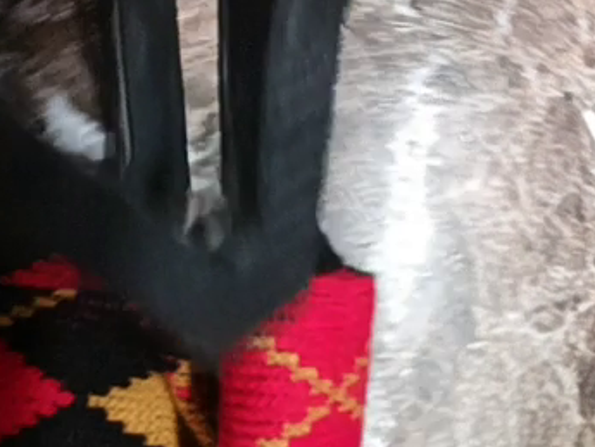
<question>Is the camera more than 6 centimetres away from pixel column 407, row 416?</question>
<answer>yes</answer>
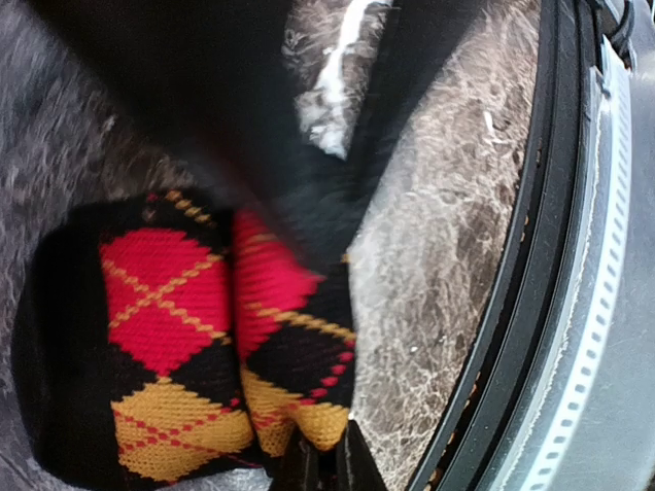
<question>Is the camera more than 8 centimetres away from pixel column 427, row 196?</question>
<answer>yes</answer>
